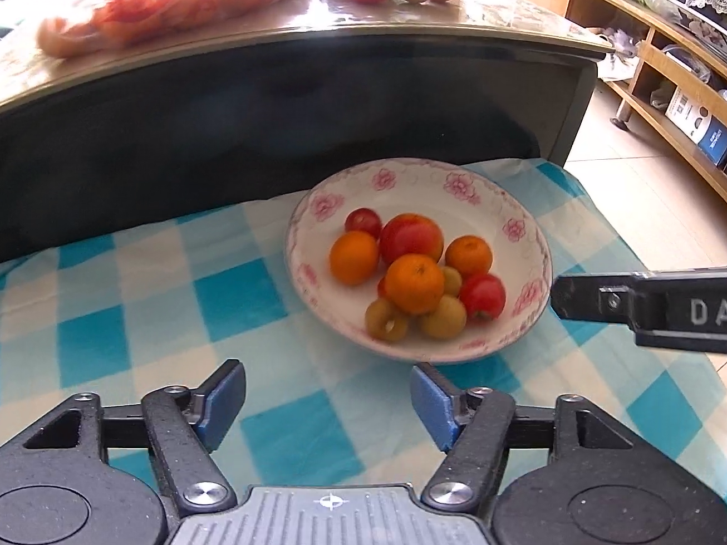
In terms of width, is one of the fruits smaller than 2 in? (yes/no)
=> yes
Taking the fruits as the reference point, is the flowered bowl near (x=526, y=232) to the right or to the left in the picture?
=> right
